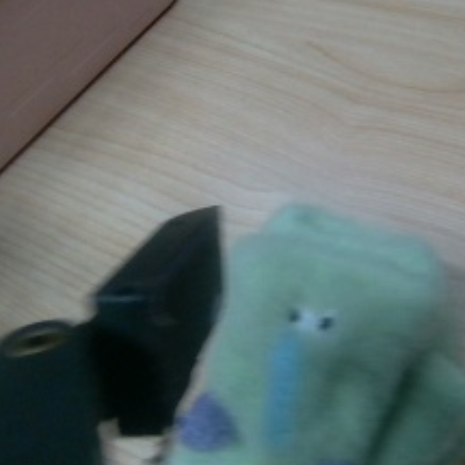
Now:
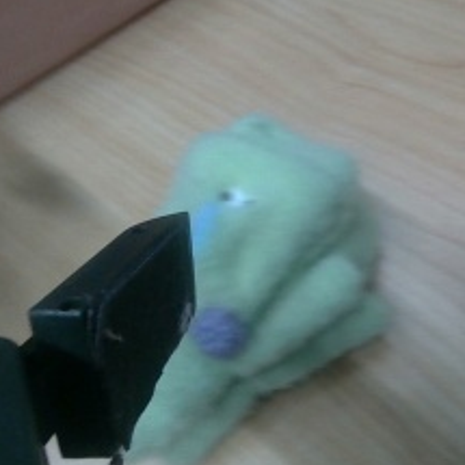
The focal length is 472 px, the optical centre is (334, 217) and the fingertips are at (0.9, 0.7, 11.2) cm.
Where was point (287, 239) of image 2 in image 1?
[388, 362]
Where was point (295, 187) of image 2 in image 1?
[382, 299]
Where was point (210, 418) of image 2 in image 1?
out of view
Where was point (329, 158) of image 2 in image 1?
[408, 254]
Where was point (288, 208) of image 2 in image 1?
[381, 326]
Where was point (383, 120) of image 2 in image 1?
[408, 164]
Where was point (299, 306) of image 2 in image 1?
[417, 432]
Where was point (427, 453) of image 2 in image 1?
out of view
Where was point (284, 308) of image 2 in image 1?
[399, 439]
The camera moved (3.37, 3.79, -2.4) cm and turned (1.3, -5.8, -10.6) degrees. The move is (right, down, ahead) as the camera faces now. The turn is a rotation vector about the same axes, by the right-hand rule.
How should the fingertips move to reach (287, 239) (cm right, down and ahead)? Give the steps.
Same point in image 1: (388, 362)
Lens distortion: small
With the camera's turn undone = (388, 362) rotated by (-1.3, 5.8, 10.6) degrees = (408, 388)
Disparity in y = 388 − 239 = 149 px
Pixels from centre = 388 − 217 = 171 px
Depth = (focal length × move down − pixels from centre × move ahead) ÷ disparity = (472 × 3.79 − 171 × (-2.4)) ÷ 149 = (1788.88 − (-410.4)) ÷ 149 = 2199.28 ÷ 149 = 14.8 cm
Right of the camera = (x − centre x) × depth ÷ focal length = (287 − 334) × 14.8 ÷ 472 = -1.5 cm
Down from the camera = (y − centre y) × depth ÷ focal length = (239 − 217) × 14.8 ÷ 472 = 0.7 cm
From the fingertips = (right, down, depth) − fingertips = (-1.5, 0.7, 14.8) − (0.9, 0.7, 11.2) = (-2.4, 0.0, 3.6) cm
Between the fingers? no
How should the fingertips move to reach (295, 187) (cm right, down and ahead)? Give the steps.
Same point in image 1: (382, 299)
Lens distortion: small
With the camera's turn undone = (382, 299) rotated by (-1.3, 5.8, 10.6) degrees = (414, 323)
Disparity in y = 323 − 187 = 136 px
Pixels from centre = 323 − 217 = 106 px
Depth = (focal length × move down − pixels from centre × move ahead) ÷ disparity = (472 × 3.79 − 106 × (-2.4)) ÷ 136 = (1788.88 − (-254.4)) ÷ 136 = 2043.28 ÷ 136 = 15.0 cm
Right of the camera = (x − centre x) × depth ÷ focal length = (295 − 334) × 15.0 ÷ 472 = -1.2 cm
Down from the camera = (y − centre y) × depth ÷ focal length = (187 − 217) × 15.0 ÷ 472 = -1.0 cm
From the fingertips = (right, down, depth) − fingertips = (-1.2, -1.0, 15.0) − (0.9, 0.7, 11.2) = (-2.1, -1.7, 3.8) cm
Between the fingers? no
